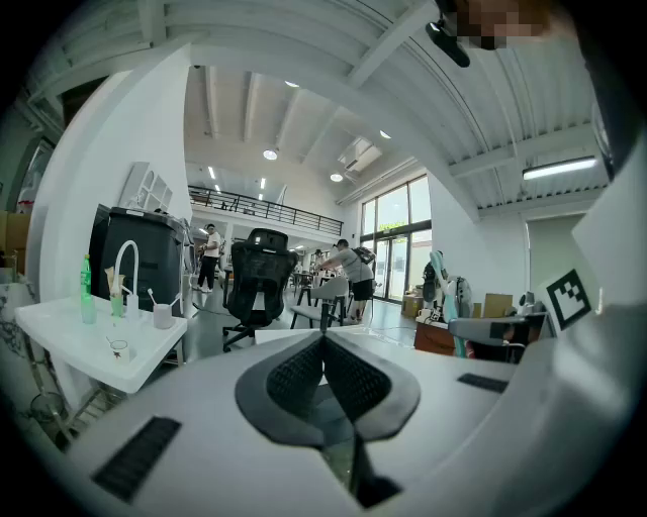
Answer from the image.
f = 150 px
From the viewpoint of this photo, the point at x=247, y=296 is 1.15 m away.
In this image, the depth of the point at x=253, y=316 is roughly 1.12 m.
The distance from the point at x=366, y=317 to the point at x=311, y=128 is 5.83 m.
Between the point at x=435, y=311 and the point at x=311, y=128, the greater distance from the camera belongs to the point at x=311, y=128.
